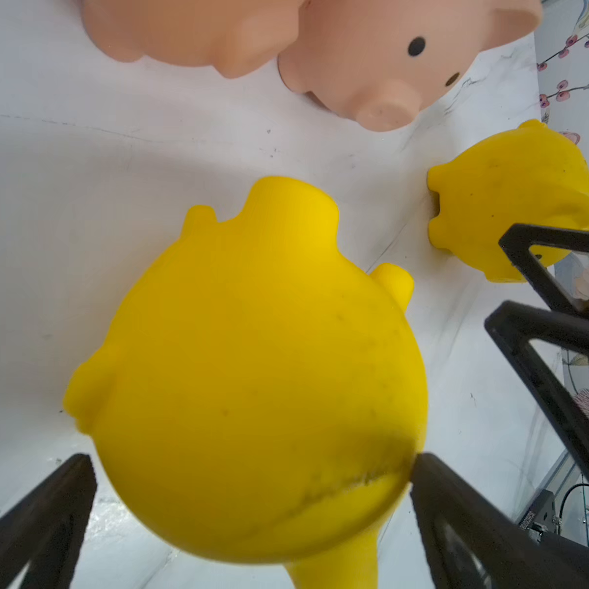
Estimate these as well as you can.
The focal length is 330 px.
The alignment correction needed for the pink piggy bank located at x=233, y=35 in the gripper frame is 0.007 m left and 0.109 m up.
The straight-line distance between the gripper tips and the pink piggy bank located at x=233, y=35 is 0.134 m.
